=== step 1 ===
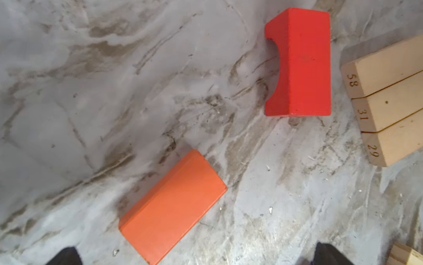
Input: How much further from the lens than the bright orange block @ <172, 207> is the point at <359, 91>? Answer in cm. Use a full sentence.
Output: The difference in camera distance, the point at <359, 91> minus the bright orange block @ <172, 207>, is 4.0 cm.
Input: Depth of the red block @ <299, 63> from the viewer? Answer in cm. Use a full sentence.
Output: The red block @ <299, 63> appears at a camera distance of 15.8 cm.
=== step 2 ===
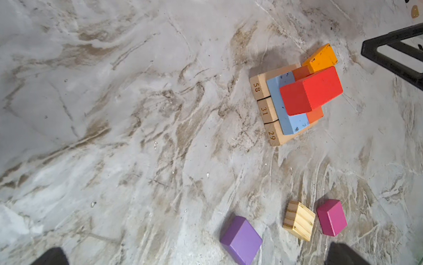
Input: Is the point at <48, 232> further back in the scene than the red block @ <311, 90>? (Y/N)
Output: N
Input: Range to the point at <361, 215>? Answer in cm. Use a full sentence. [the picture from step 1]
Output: From the lens, the point at <361, 215> is about 21.3 cm away.
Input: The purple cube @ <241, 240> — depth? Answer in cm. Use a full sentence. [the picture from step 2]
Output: The range from the camera to the purple cube @ <241, 240> is 25.3 cm.
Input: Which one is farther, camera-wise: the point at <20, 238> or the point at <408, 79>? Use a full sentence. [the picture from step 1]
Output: Depth comparison of the point at <20, 238> and the point at <408, 79>: the farther is the point at <408, 79>.
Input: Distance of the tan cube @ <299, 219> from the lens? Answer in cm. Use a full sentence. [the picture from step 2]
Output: The tan cube @ <299, 219> lies at roughly 29.9 cm from the camera.
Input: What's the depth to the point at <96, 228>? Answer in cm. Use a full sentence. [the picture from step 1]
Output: The depth of the point at <96, 228> is 15.7 cm.
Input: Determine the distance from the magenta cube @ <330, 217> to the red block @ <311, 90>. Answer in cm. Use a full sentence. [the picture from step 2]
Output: Going straight from the magenta cube @ <330, 217> to the red block @ <311, 90> covers 15.3 cm.
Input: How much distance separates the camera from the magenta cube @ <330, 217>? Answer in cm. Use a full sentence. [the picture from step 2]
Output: From the lens, the magenta cube @ <330, 217> is about 32.8 cm away.
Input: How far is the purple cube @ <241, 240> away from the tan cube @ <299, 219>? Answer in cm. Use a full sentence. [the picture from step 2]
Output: The distance separating the purple cube @ <241, 240> and the tan cube @ <299, 219> is roughly 8.3 cm.
